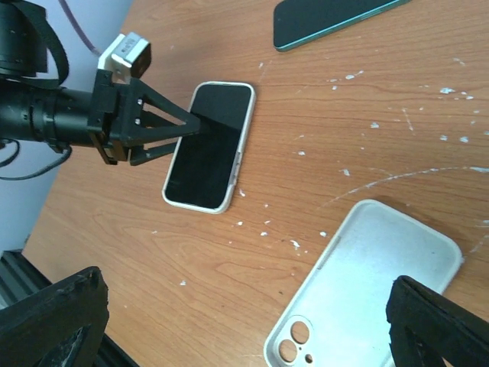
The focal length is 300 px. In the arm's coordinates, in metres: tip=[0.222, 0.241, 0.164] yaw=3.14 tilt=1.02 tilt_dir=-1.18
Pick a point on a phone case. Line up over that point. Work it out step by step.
Phone case: pixel (379, 245)
Going straight down, the gripper lands at: (366, 300)
Offset right in the image ≈ 0.016 m
Offset up in the image ≈ 0.038 m
Image right, in the arm's axes = (cos(yaw), sin(yaw)) = (cos(3.14), sin(3.14)) = (-1.000, 0.002)
Image up, in the arm's axes = (-sin(yaw), cos(yaw)) = (-0.002, -1.000)
Move = offset right * image right + offset up * image up = 0.016 * (-1.000, 0.002) + 0.038 * (-0.002, -1.000) = (-0.016, -0.038) m
New position = tip + move = (0.222, 0.241) + (-0.016, -0.038) = (0.206, 0.203) m
Distance to move = sqrt((-0.016)^2 + (-0.038)^2) = 0.041 m
Lined up before moving (within 0.02 m)? 0.041 >= 0.02, so no
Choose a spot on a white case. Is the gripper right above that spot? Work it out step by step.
White case: pixel (233, 177)
Going straight down, the gripper lands at: (366, 300)
Offset right in the image ≈ -0.110 m
Offset up in the image ≈ 0.122 m
Image right, in the arm's axes = (cos(yaw), sin(yaw)) = (cos(3.14), sin(3.14)) = (-1.000, 0.002)
Image up, in the arm's axes = (-sin(yaw), cos(yaw)) = (-0.002, -1.000)
Move = offset right * image right + offset up * image up = -0.110 * (-1.000, 0.002) + 0.122 * (-0.002, -1.000) = (0.110, -0.122) m
New position = tip + move = (0.222, 0.241) + (0.110, -0.122) = (0.332, 0.119) m
Distance to move = sqrt(0.110^2 + (-0.122)^2) = 0.164 m
Lined up (within 0.02 m)? 0.164 >= 0.02, so no
